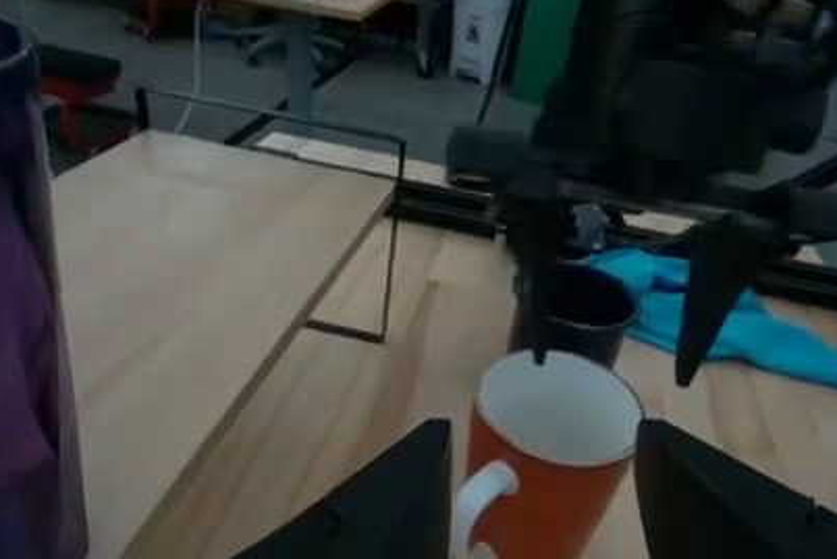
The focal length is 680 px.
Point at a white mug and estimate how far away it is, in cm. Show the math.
Pixel: (551, 470)
Endpoints: (467, 451), (616, 488)
Apparent size = sqrt((616 - 467)^2 + (488 - 451)^2) = 154 px
Actual size: about 8.3 cm
Distance from the camera = focal length * actual size / apparent size = 680 * 8.3 / 154 = 36.6 cm
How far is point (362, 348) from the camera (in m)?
0.580
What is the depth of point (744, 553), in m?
0.071
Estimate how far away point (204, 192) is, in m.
0.444
